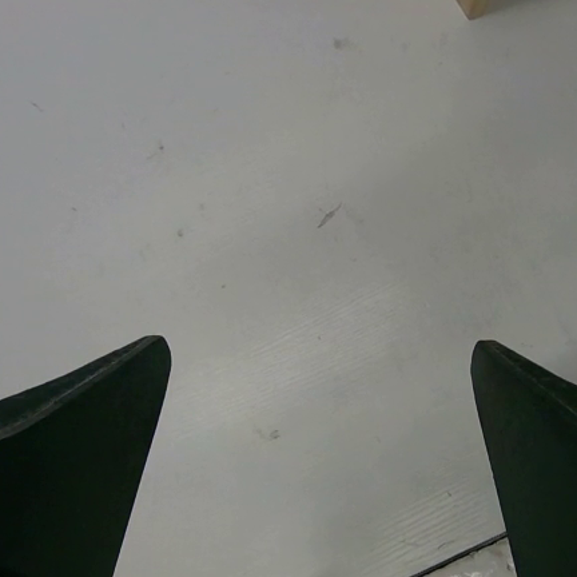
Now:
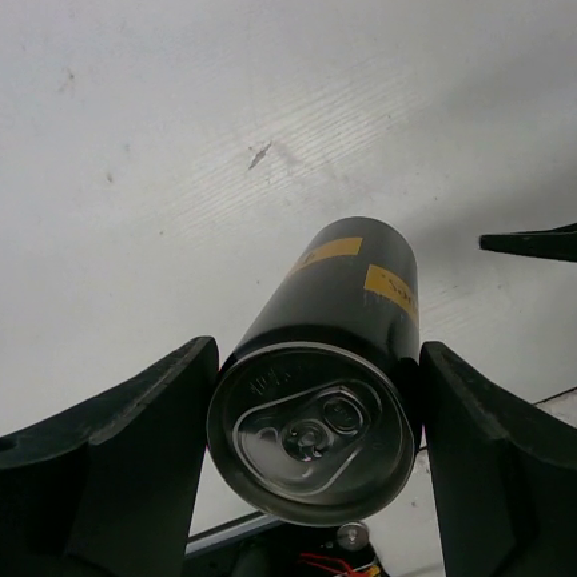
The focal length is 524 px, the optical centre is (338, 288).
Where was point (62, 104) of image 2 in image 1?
[147, 170]
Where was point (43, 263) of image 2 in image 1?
[94, 315]
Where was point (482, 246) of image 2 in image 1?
moved
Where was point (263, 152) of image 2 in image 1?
[332, 213]
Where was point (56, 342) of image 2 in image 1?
hidden
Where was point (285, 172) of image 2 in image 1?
[351, 230]
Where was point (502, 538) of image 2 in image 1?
on the gripper
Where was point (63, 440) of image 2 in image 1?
on the gripper
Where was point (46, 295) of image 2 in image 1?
[89, 348]
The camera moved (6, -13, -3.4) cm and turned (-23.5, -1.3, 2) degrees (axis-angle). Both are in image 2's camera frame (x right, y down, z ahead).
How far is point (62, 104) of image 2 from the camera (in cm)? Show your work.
In image 1: (147, 170)
Lens distortion: small
Without the rotation = (147, 170) rotated by (23.5, 1.3, -2) degrees = (114, -84)
Shift in y = -84 - 104 = -188 px
Pixels from centre = -84 - 288 = -372 px
Depth = (focal length * move down - pixels from centre * move ahead) / shift = (524 * (-13) - (-372) * (-3.4)) / (-188) = (-6812 - 1264.8) / (-188) = -8076.8 / (-188) = 43.0 cm
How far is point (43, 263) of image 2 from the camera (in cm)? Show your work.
In image 1: (94, 315)
Lens distortion: small
Without the rotation = (94, 315) rotated by (23.5, 1.3, -2) degrees = (91, 102)
Shift in y = 102 - 263 = -161 px
Pixels from centre = 102 - 288 = -186 px
Depth = (focal length * move down - pixels from centre * move ahead) / shift = (524 * (-13) - (-186) * (-3.4)) / (-161) = (-6812 - 632.4) / (-161) = -7444.4 / (-161) = 46.2 cm
